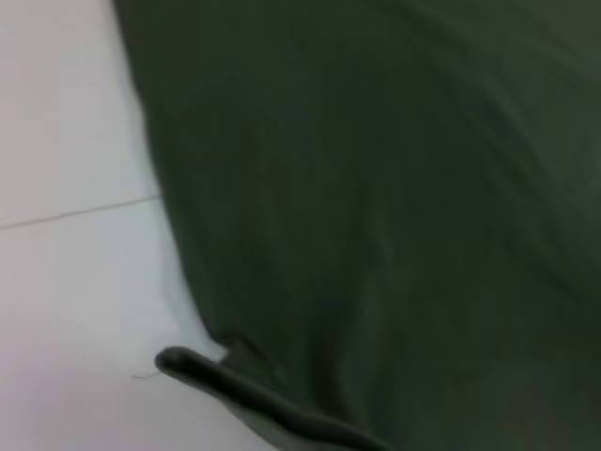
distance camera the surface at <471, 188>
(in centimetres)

It's 37.0 cm away.

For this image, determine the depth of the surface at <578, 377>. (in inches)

I'd say 12.6 in.

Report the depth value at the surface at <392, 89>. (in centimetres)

I'd estimate 40.0 cm.

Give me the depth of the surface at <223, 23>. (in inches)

Its depth is about 15.9 in.

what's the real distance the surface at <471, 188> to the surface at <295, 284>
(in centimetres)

Close to 13.8 cm.

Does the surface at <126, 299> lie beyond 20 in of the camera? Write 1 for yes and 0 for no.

0

